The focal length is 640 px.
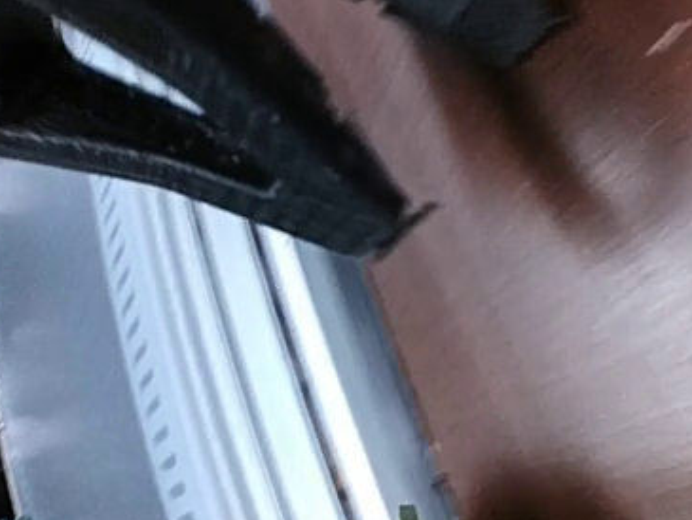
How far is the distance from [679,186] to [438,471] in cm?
7.7

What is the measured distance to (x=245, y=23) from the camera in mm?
67

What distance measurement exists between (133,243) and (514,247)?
0.585 ft

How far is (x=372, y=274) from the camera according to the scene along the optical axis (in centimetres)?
14.7

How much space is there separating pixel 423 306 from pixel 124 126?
7.3 cm

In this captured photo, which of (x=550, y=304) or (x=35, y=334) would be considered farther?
(x=35, y=334)

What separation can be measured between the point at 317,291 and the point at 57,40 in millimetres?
91

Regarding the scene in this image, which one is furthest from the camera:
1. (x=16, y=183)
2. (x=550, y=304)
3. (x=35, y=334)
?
(x=16, y=183)

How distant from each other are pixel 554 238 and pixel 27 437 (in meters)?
0.470

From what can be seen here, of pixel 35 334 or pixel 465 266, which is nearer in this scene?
pixel 465 266

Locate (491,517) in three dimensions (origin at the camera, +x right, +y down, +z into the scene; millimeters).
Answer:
(29, 52, 120)

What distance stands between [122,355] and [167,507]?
0.222 ft

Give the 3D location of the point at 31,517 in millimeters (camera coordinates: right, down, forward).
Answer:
(-275, 216, 480)

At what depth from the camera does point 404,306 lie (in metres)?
0.139

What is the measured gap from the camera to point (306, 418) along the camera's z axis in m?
0.167

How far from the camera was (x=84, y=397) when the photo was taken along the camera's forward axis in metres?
0.313

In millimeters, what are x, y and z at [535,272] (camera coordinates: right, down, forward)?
(34, 2, 113)

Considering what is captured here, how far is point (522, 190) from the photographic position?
0.115m

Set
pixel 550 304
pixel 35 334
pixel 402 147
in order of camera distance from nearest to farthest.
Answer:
pixel 550 304, pixel 402 147, pixel 35 334

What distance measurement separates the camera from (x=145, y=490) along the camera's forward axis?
9.97 inches

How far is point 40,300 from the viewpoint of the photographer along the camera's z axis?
383 mm

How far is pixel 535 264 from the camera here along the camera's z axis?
0.113 metres

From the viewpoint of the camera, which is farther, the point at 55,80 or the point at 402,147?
the point at 402,147
